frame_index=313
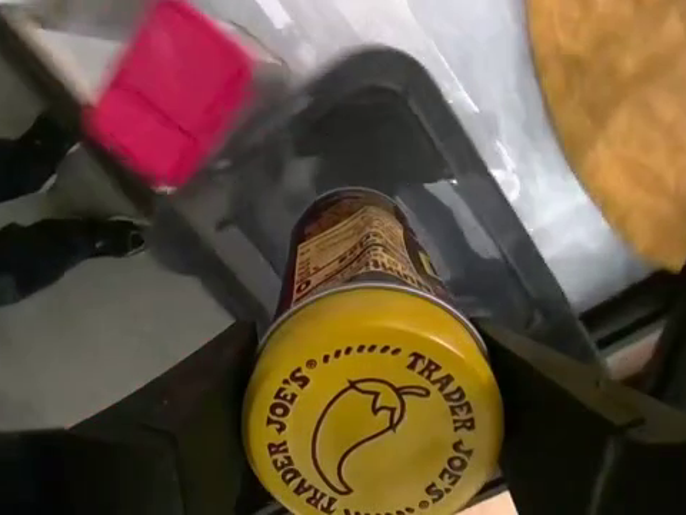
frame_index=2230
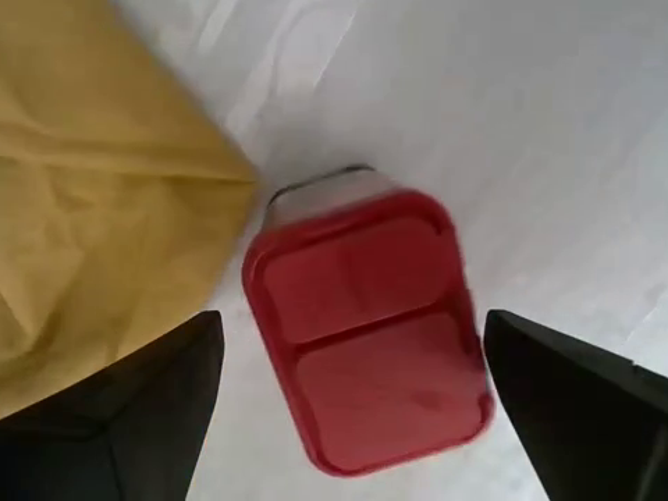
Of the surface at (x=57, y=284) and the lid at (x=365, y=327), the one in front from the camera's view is the lid at (x=365, y=327).
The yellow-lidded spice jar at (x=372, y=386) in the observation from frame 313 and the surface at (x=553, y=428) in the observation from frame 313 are 3 centimetres apart.
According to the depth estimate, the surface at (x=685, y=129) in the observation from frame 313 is 24 centimetres from the camera.
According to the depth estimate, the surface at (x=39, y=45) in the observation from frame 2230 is 13 centimetres from the camera.
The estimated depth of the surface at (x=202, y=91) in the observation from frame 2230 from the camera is 16 centimetres.
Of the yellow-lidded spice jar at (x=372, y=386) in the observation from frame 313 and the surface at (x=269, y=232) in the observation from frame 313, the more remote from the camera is the surface at (x=269, y=232) in the observation from frame 313.
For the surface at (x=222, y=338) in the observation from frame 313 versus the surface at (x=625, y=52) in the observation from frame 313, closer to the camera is the surface at (x=222, y=338) in the observation from frame 313.
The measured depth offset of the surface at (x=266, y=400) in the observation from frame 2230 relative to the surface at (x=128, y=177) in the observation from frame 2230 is 4 centimetres.
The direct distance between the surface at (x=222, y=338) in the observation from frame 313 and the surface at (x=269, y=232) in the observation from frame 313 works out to 18 centimetres.
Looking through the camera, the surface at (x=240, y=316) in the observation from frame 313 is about 30 centimetres away.
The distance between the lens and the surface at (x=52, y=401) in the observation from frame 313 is 138 centimetres.
